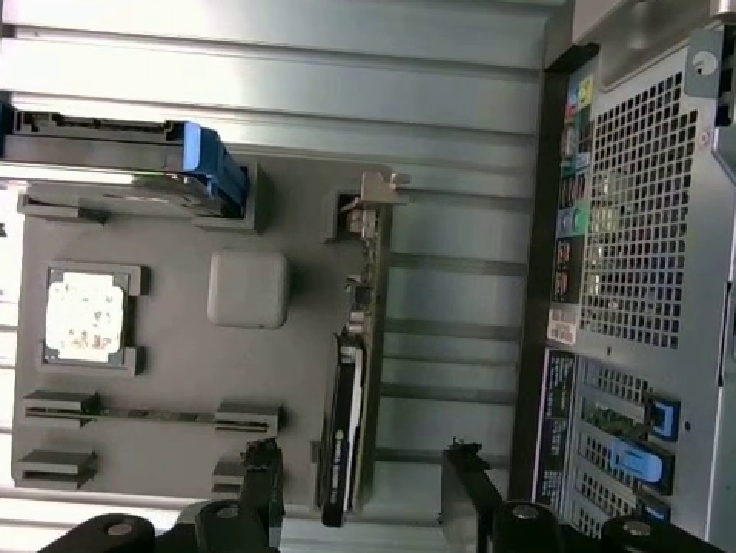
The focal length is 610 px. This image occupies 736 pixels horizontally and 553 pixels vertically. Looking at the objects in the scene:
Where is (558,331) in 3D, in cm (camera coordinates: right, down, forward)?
(10.7, 3.1, 34.8)

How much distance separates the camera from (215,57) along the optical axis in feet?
1.187

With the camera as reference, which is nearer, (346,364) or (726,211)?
(726,211)

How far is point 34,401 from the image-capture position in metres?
0.327

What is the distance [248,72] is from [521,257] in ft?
0.658

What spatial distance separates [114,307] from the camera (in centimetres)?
33.8

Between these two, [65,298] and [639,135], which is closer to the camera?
[639,135]

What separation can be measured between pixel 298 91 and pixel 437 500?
10.46 inches

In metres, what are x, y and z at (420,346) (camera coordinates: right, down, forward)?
(0.032, 0.043, 0.375)

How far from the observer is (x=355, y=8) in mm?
368

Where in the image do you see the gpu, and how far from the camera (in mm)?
[349,367], 289 mm

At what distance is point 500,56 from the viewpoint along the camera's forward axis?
37.5 cm

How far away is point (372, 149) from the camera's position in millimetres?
371

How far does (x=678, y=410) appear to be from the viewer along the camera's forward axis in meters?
0.232

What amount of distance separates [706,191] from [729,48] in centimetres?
5.3

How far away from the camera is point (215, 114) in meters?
0.363

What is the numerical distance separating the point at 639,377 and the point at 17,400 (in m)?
0.337

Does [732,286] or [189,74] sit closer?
[732,286]
